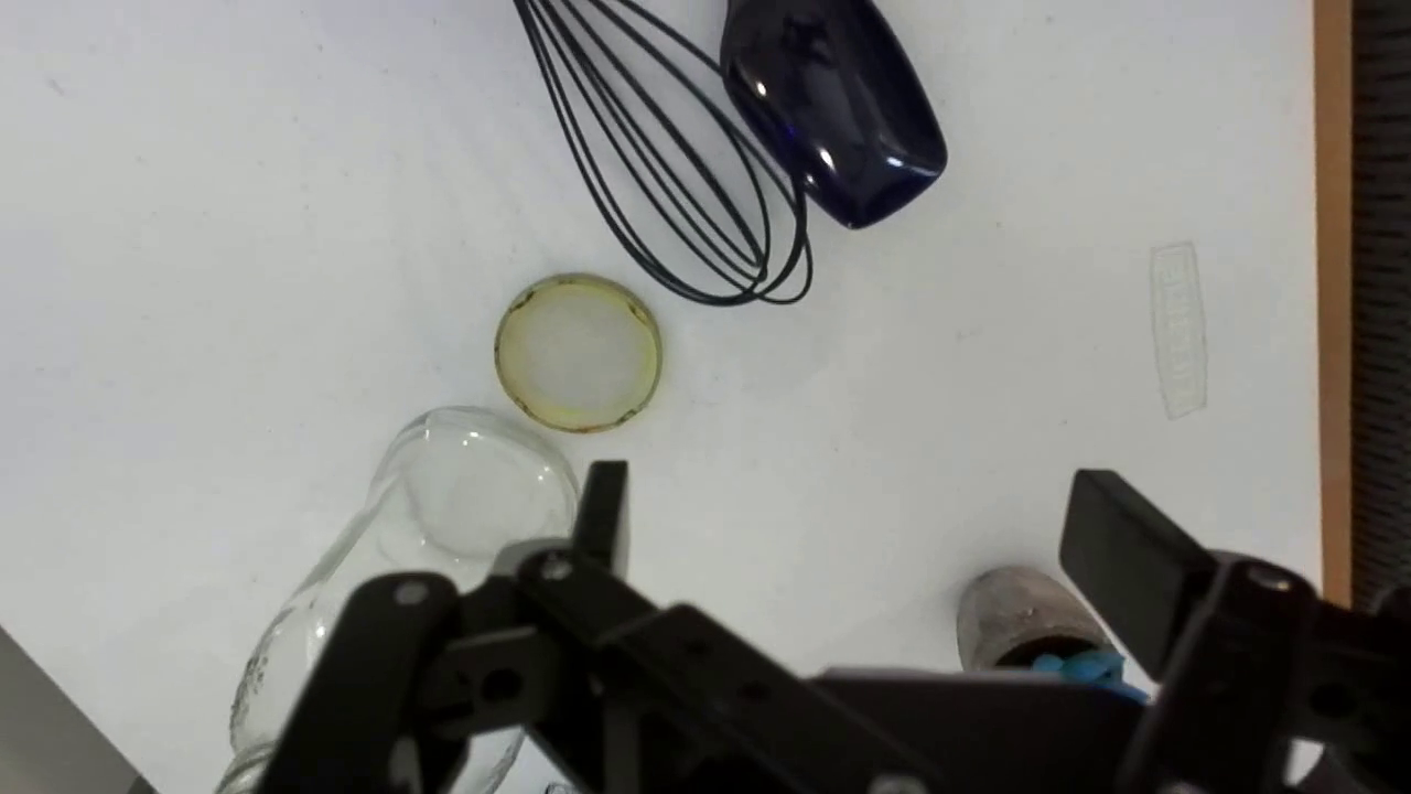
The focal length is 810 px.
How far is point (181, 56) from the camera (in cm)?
28.2
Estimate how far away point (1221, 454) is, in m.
0.35
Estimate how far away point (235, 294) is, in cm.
32.0
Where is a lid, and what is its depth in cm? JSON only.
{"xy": [579, 355], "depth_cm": 33.1}
